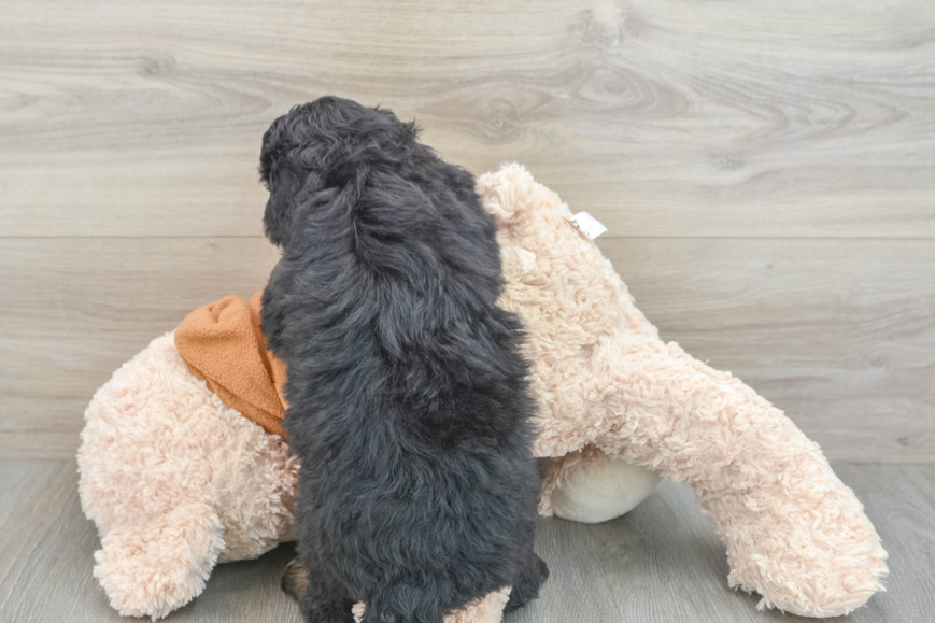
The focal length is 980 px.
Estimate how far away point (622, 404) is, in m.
0.66
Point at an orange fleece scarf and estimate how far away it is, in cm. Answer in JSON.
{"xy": [236, 358], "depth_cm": 65.9}
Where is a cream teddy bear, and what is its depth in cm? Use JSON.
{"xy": [589, 429], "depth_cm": 67.7}
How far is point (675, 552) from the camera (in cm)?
72.6
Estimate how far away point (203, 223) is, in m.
0.79
